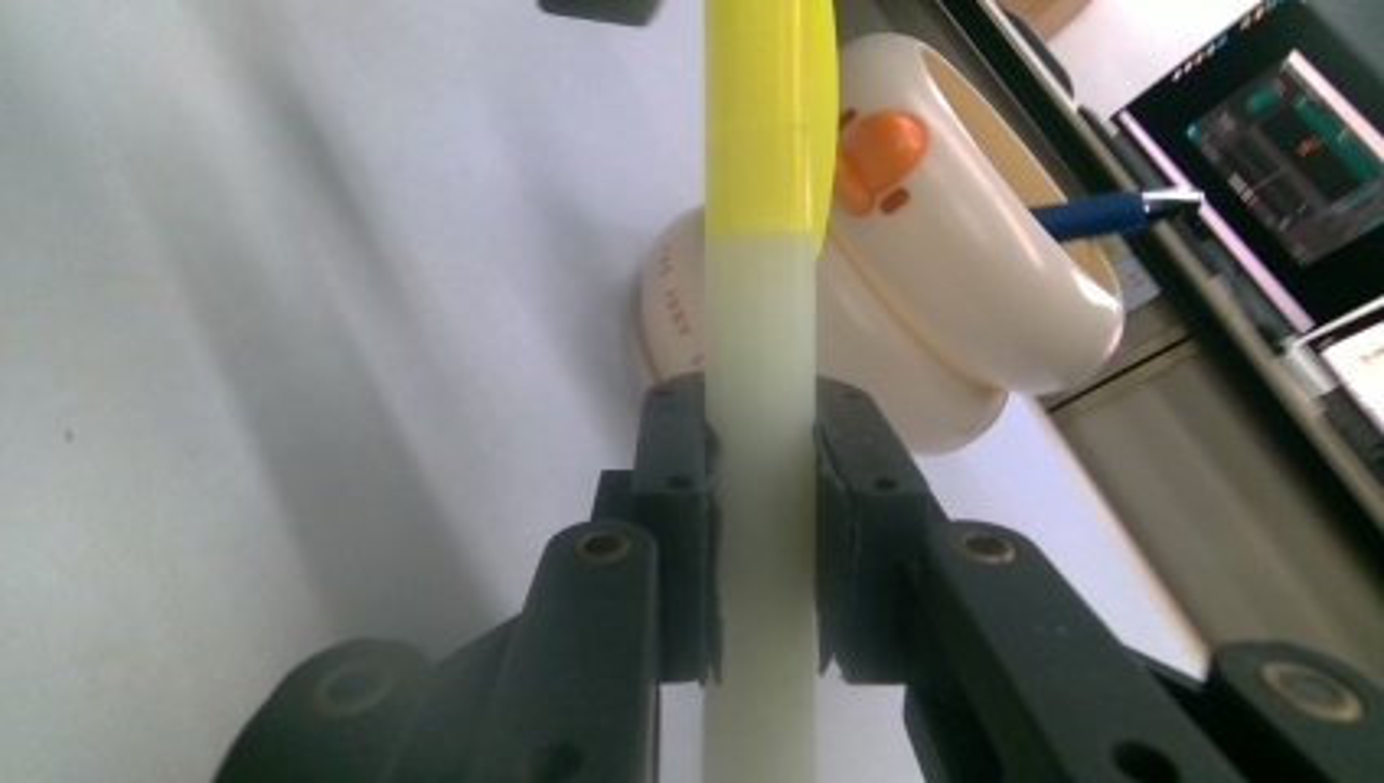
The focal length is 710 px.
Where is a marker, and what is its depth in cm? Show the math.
Position in the image: (762, 406)
Endpoints: (708, 390), (815, 392)
Apparent size = √((815 - 708)² + (392 - 390)²) = 107 px
Actual size ≈ 1.3 cm
Distance = focal length × actual size / apparent size = 710 × 1.3 / 107 = 8.6 cm
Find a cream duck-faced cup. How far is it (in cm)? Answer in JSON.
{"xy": [961, 308], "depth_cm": 14.8}
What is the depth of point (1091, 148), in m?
1.019
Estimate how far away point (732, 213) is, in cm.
8.5
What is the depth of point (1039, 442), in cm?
38.5
